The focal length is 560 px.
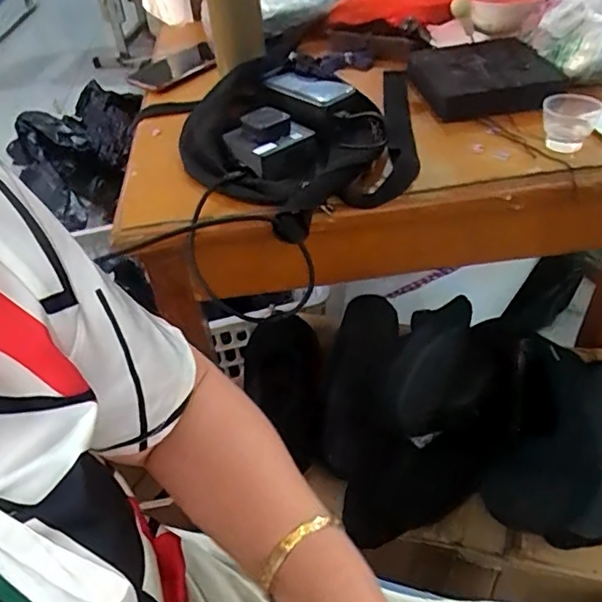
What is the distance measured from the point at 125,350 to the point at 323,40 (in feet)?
2.190

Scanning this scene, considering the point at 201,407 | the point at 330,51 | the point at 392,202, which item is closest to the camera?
the point at 201,407

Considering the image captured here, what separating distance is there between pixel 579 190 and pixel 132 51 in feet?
7.417

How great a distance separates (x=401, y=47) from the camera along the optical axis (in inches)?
29.07

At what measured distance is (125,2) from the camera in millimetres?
2400

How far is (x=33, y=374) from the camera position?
24.5 cm

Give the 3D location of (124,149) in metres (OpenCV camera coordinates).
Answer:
(-0.532, -0.457, 1.687)

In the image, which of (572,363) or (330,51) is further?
(330,51)

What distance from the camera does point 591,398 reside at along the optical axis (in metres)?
0.604

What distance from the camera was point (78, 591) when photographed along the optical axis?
227 millimetres

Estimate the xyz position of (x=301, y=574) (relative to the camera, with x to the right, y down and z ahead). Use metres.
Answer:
(0.000, 0.152, 0.310)

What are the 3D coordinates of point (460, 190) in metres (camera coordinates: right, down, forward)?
(0.157, -0.108, 0.550)

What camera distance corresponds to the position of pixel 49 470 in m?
0.229

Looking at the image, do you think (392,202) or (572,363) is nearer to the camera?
(392,202)

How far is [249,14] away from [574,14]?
384 millimetres

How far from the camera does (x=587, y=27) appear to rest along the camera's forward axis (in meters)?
0.634

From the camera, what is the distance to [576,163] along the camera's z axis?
56.9cm

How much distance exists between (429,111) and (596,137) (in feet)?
0.605

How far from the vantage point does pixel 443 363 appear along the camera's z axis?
0.548m

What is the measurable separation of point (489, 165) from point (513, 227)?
0.232ft

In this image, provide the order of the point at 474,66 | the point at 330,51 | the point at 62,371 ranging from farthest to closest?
the point at 330,51, the point at 474,66, the point at 62,371

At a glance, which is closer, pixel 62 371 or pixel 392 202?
pixel 62 371

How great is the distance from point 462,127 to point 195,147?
0.295 m
